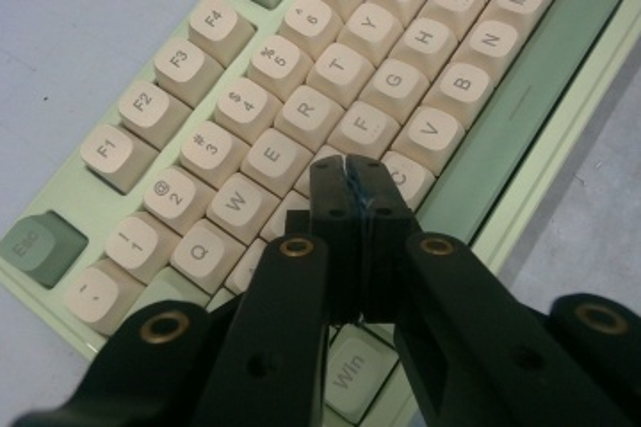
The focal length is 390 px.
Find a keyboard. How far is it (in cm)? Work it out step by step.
Location: (301, 116)
Edge pixels: (31, 203), (609, 79)
Apparent span = √((609 − 31)² + (203 − 79)²) = 591 px
Physical span ≈ 19.8 cm
Distance from the camera = focal length × physical span ÷ apparent span = 390 × 19.8 ÷ 591 = 13.1 cm
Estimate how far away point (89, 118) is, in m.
0.177
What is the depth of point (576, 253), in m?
0.131
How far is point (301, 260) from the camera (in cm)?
7.3
